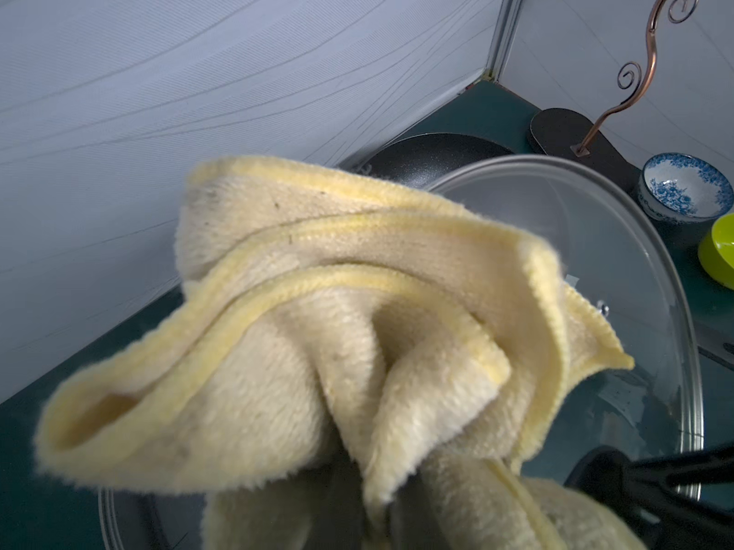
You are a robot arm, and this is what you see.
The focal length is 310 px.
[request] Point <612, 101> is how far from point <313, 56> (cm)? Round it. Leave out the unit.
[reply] 53
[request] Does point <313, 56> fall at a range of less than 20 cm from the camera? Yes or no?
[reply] No.
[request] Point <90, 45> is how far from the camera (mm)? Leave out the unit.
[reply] 261
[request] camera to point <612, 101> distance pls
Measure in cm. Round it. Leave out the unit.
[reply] 53
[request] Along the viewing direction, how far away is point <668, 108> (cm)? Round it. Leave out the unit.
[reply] 48
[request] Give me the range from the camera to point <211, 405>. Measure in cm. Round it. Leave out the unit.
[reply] 7
